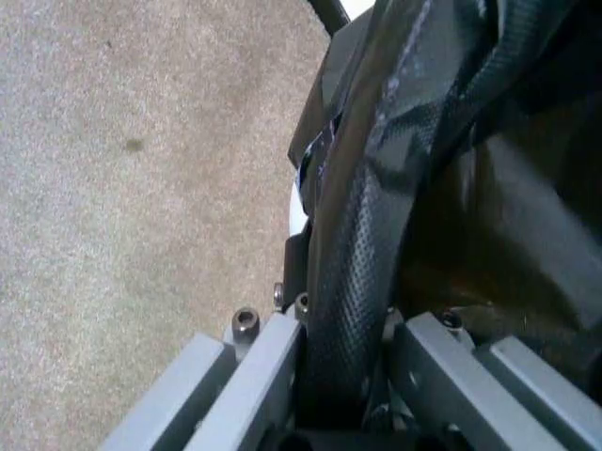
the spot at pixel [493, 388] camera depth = 6.5 cm.
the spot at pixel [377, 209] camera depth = 7.6 cm.
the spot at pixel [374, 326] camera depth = 7.8 cm.
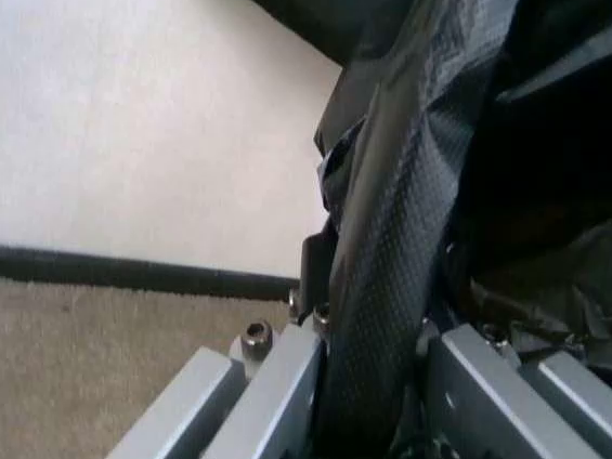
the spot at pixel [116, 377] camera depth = 49.7 cm.
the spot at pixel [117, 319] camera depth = 53.6 cm.
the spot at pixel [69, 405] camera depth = 45.3 cm.
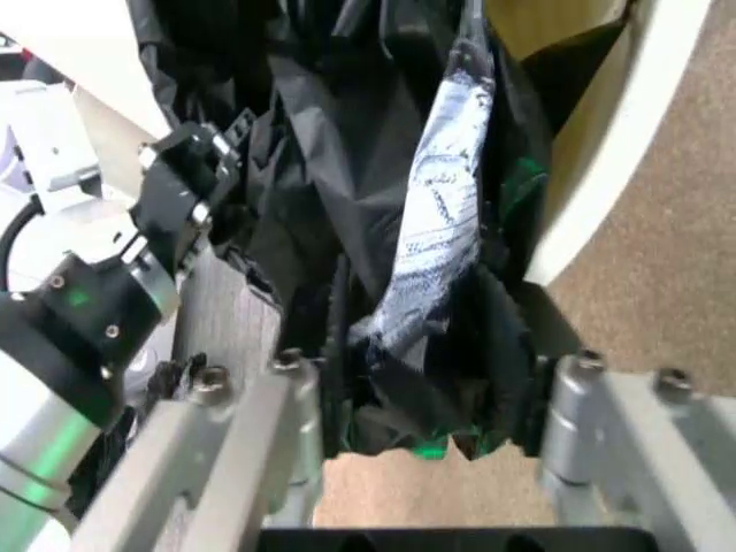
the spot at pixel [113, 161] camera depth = 95.0 cm.
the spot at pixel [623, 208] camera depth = 50.4 cm.
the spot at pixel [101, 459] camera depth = 108.4 cm.
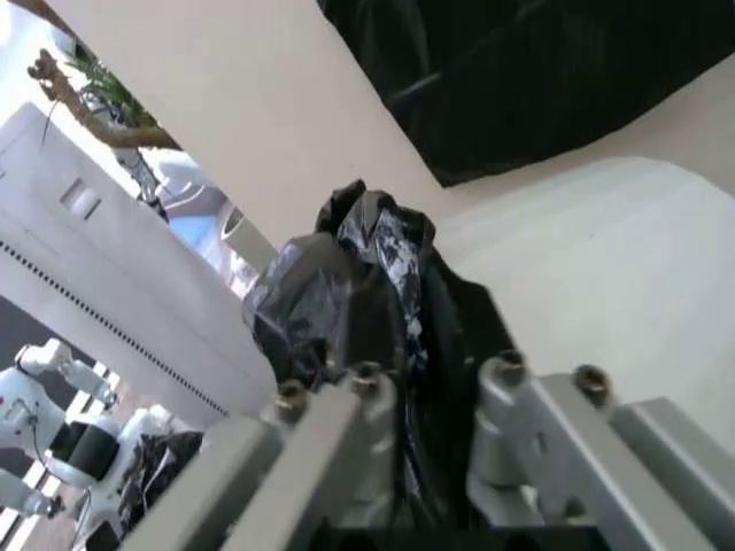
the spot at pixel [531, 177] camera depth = 46.1 cm.
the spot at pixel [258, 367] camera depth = 138.7 cm.
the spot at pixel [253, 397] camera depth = 136.0 cm.
